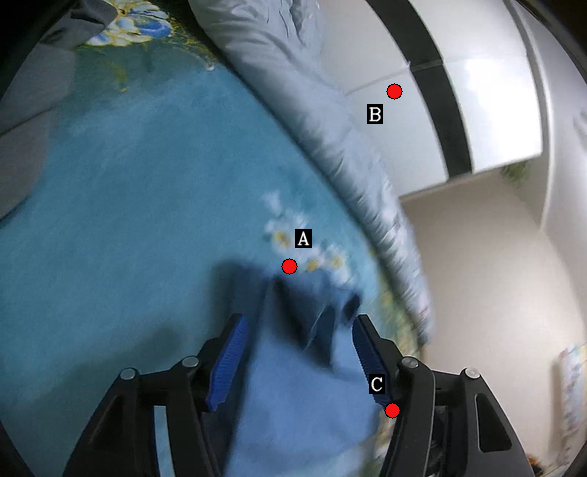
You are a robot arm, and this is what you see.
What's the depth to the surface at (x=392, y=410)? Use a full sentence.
From where the picture was taken, the surface at (x=392, y=410) is about 6.3 centimetres away.
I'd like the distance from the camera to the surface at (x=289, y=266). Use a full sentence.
The depth of the surface at (x=289, y=266) is 25.7 centimetres.
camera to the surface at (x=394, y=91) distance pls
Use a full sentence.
The camera depth at the surface at (x=394, y=91) is 112.8 centimetres.
